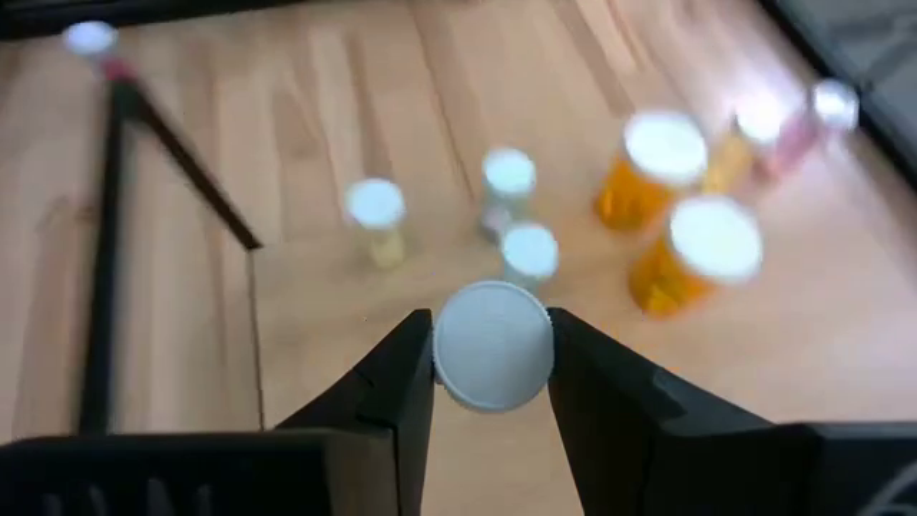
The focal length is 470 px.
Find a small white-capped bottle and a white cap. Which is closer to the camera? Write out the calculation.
Small white-capped bottle: at (507, 164), depth ≈ 24.2 cm
White cap: at (492, 330), depth ≈ 9.6 cm
Compare the depths: 9.6 < 24.2
Closer to the camera: white cap
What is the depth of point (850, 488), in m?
0.035
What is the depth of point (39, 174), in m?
0.352
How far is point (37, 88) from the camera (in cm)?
38.9
